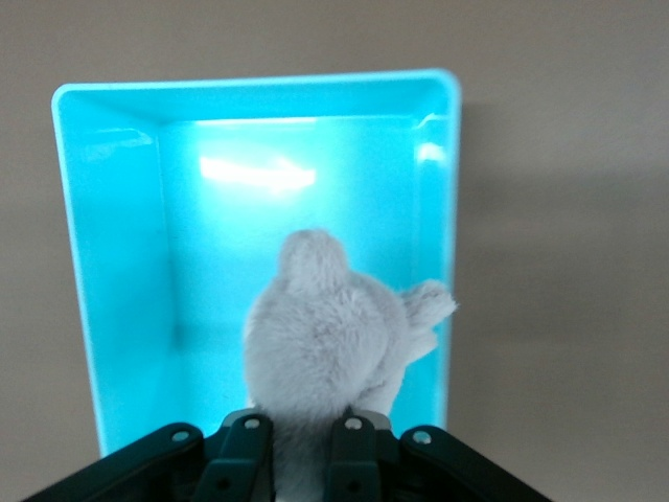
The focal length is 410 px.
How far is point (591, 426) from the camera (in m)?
0.359
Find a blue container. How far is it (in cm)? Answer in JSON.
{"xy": [191, 178], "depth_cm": 34.8}
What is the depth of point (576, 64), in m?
0.304
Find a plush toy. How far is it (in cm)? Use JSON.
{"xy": [332, 339], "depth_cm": 13.3}
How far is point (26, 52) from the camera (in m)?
0.339
